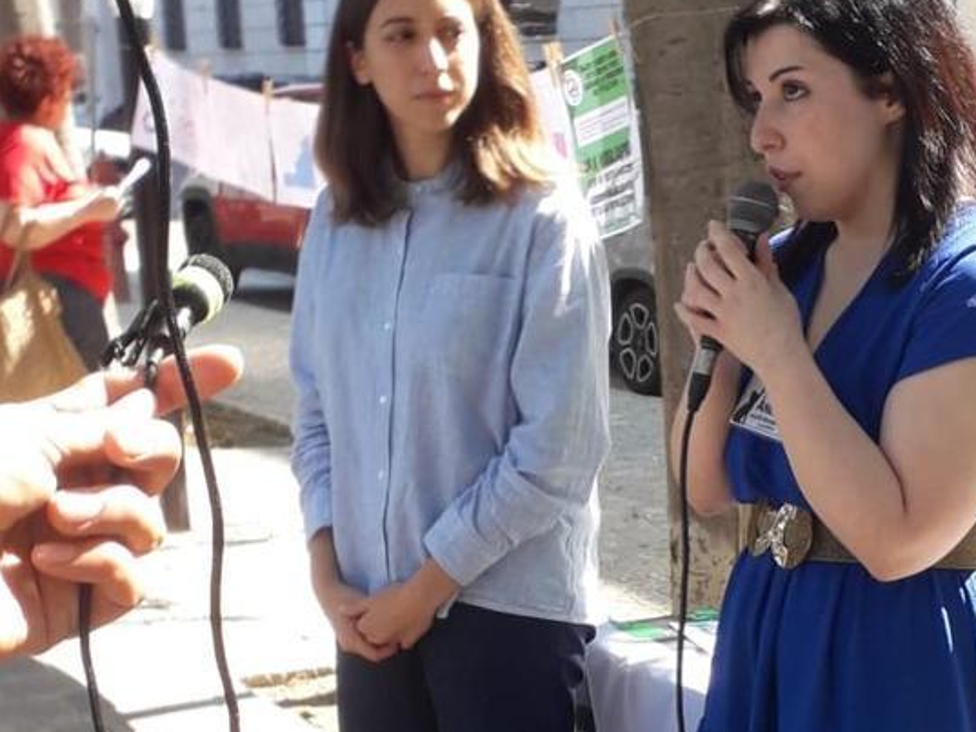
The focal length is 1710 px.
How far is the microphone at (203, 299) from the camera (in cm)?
162.9
